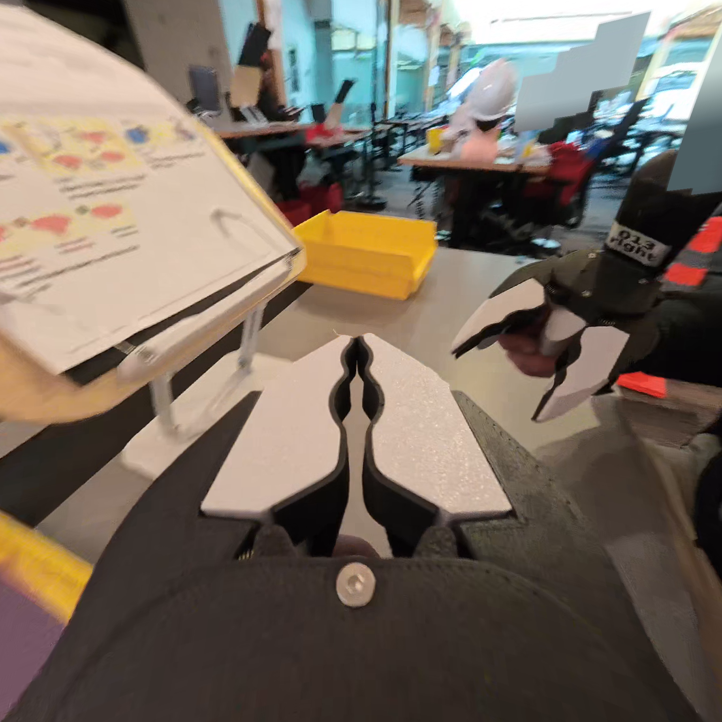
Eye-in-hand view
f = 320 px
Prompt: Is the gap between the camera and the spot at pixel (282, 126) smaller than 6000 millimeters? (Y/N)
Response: Y

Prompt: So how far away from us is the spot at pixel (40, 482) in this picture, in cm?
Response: 34.2 centimeters

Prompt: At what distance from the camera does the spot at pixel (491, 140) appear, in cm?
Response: 162.6 centimeters

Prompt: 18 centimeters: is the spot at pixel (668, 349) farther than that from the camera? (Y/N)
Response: Y

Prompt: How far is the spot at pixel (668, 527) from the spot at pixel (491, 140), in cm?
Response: 186.1 centimeters

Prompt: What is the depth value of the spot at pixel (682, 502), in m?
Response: 0.346 meters

